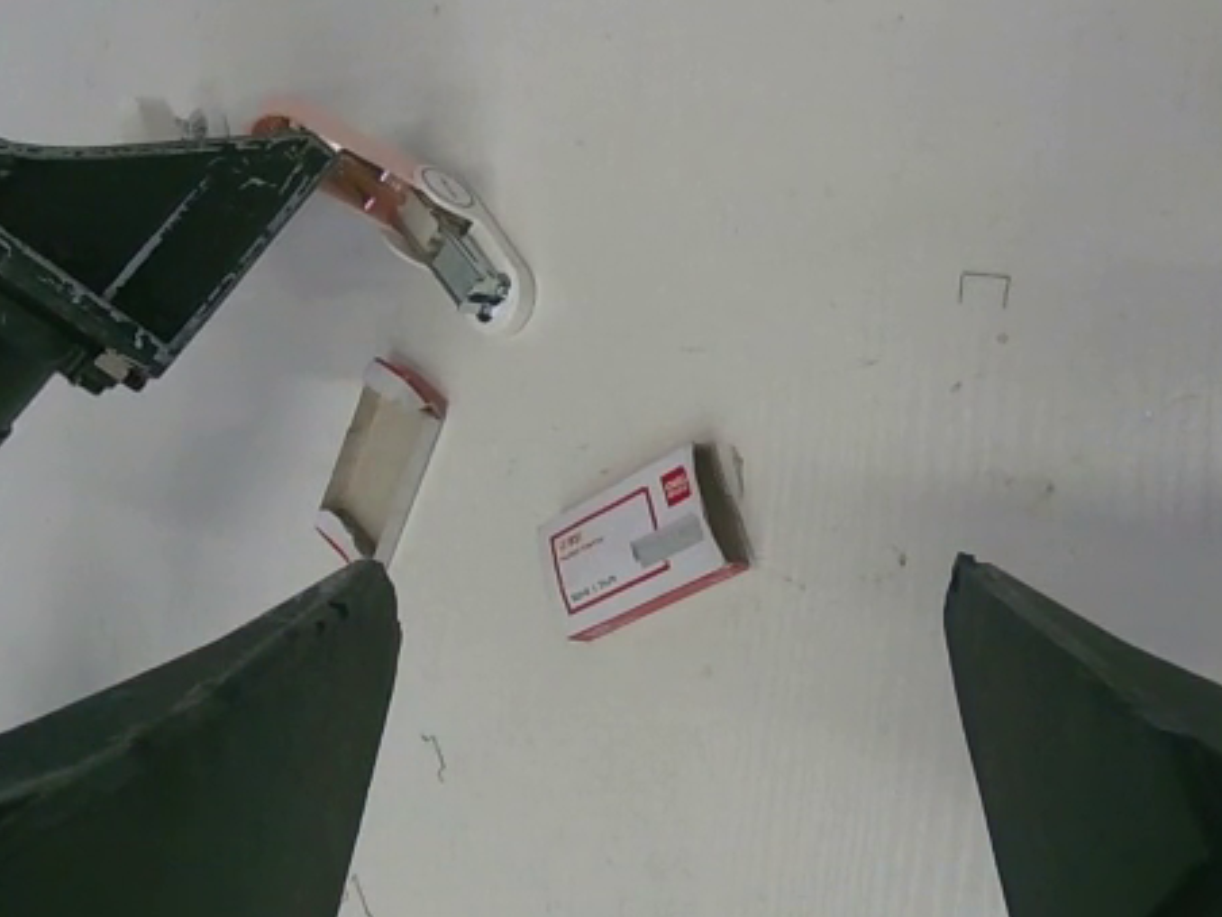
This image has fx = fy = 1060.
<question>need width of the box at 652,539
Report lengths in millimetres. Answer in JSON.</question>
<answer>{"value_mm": 39}</answer>
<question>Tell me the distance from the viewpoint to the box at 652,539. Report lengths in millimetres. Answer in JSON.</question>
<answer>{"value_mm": 311}</answer>
